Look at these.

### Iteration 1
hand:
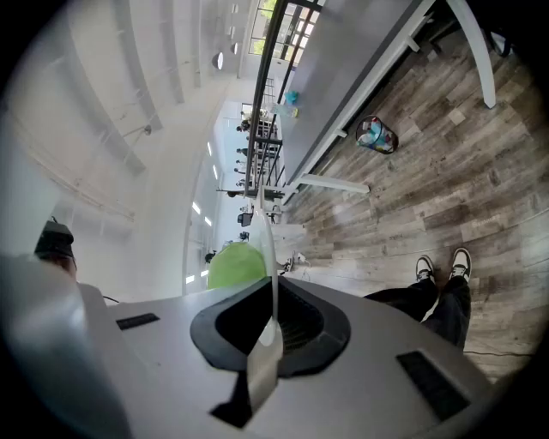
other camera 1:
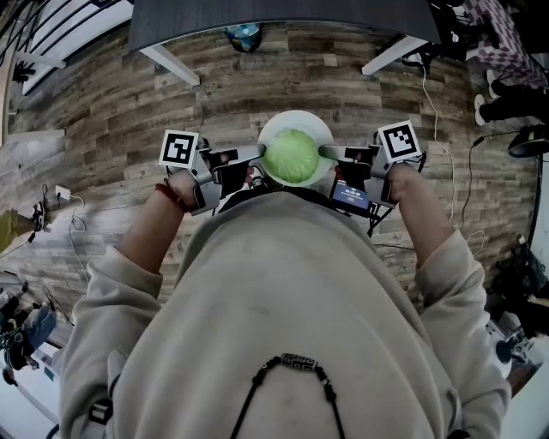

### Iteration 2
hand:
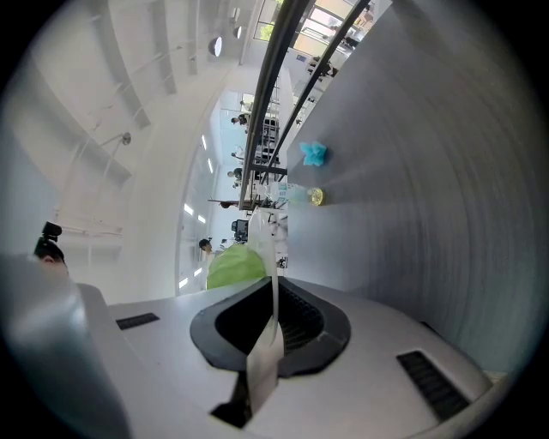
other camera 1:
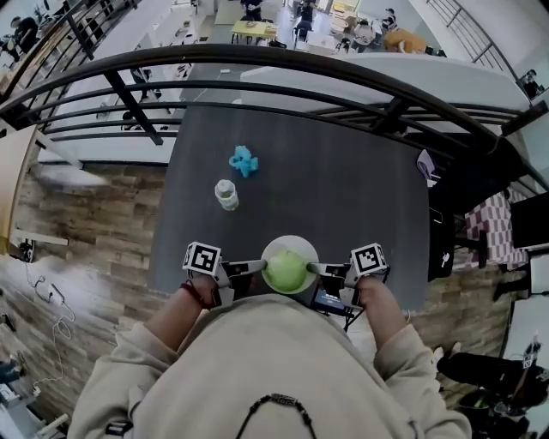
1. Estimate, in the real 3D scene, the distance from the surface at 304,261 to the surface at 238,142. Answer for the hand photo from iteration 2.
The distance is about 4.91 m.
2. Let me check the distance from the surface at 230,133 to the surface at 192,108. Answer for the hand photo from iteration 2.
About 1.68 m apart.
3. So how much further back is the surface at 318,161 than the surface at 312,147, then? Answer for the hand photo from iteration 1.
Roughly 1.13 m farther from the camera.
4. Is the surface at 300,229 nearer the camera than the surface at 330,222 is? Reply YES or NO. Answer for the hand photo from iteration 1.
NO.
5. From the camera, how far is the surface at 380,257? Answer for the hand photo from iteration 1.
It's roughly 0.76 m from the lens.
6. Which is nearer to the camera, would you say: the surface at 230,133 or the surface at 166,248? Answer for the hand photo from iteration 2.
I'd say the surface at 166,248.
